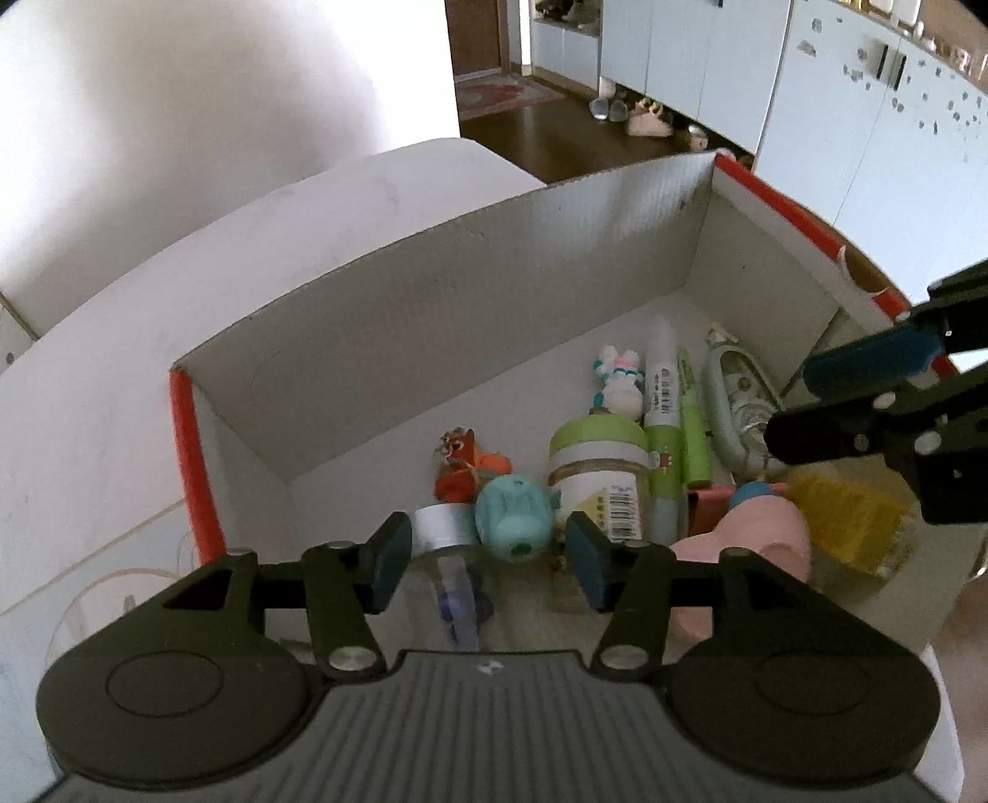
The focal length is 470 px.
From the gripper camera's point of view, where exactly is the teal toy? Please answer with x, y, z in inches using the axes x right, y down, z forward. 0.3, 1.3, 6.1
in camera coordinates (x right, y down, z forward), what is the position of the green-lidded jar? use inches. 1.8, 0.7, 7.5
